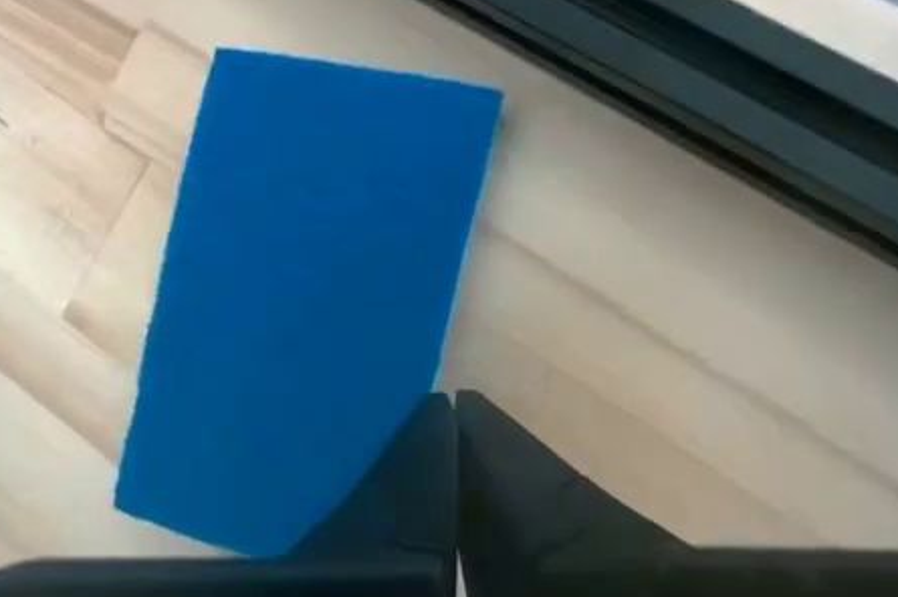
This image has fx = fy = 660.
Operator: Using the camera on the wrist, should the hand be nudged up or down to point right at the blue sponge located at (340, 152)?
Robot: up
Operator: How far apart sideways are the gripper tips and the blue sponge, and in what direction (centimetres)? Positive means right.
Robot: -2.1
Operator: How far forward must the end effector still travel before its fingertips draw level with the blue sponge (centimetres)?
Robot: 4.1
